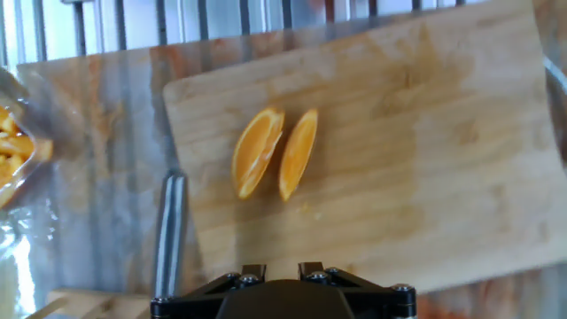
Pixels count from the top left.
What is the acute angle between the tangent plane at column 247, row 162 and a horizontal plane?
30 degrees.
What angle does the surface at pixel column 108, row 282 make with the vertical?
90 degrees.
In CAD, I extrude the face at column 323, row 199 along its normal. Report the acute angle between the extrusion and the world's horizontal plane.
89 degrees.
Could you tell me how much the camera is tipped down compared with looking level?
87 degrees.
